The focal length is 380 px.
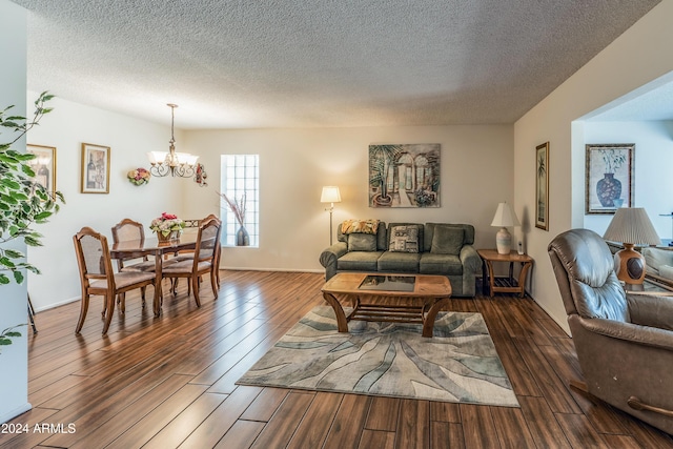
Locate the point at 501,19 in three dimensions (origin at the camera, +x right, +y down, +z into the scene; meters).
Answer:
(1.09, -1.36, 2.55)

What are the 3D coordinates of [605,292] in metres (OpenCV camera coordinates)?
(1.76, 0.45, 2.52)

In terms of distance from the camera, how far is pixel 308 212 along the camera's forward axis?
6.70 meters

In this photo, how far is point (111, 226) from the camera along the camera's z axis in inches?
214

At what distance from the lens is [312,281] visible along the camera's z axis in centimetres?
606

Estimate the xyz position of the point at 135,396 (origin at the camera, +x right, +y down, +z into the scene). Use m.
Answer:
(-1.30, 1.11, 2.48)

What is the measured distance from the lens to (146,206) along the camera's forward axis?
6117mm

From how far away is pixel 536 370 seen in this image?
2840 millimetres

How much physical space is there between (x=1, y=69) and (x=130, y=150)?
3.73 m

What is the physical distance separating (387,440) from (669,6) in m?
2.94

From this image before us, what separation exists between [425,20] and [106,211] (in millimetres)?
4837

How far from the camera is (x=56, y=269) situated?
15.1 ft

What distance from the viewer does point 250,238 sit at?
7.04 metres

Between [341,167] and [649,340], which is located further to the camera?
[341,167]

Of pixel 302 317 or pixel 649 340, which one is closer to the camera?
pixel 649 340

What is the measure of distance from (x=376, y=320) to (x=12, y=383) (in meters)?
2.72

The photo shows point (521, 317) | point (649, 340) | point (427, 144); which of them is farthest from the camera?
point (427, 144)

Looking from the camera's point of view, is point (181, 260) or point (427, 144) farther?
point (427, 144)

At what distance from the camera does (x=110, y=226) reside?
213 inches

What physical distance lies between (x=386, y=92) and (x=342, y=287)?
223 centimetres

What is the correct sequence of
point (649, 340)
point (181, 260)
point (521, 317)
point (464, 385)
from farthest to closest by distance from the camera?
point (181, 260) → point (521, 317) → point (464, 385) → point (649, 340)

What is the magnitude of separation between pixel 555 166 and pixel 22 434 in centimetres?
477

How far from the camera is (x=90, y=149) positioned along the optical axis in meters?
5.06
